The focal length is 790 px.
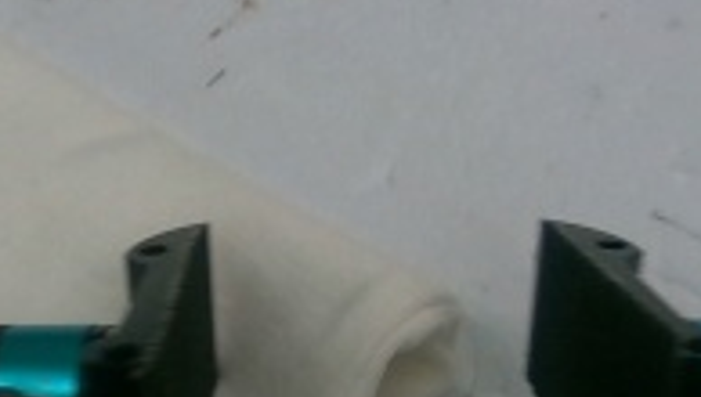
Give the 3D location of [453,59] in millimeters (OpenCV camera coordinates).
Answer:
(19, -25, 152)

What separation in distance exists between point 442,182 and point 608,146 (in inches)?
1.13

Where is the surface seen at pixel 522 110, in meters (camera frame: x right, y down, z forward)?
(0.030, -0.015, 0.143)

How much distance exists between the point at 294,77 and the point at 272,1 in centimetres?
2.3

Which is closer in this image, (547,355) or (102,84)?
(547,355)

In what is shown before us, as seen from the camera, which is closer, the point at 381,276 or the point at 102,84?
the point at 381,276

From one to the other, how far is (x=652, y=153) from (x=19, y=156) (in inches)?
4.03

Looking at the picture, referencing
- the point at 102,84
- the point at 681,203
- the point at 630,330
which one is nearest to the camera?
the point at 630,330

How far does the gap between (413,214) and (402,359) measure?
0.097ft

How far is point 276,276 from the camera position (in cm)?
9.6

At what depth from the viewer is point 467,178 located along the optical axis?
0.442 ft

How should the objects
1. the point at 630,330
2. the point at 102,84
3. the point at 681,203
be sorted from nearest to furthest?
the point at 630,330
the point at 681,203
the point at 102,84

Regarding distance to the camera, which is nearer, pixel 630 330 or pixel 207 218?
pixel 630 330

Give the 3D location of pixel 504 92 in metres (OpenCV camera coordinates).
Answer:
(0.027, -0.019, 0.146)

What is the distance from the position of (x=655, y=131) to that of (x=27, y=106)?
105 mm

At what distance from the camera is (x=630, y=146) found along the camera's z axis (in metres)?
0.137

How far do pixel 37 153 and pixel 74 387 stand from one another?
6.0 cm

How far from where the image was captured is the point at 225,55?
15.7cm

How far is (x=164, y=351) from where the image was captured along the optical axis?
0.070m

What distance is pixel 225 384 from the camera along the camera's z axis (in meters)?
0.094

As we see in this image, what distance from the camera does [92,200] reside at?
109mm

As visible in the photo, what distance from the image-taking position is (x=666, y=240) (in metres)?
0.126

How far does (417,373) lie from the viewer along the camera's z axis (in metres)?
0.113
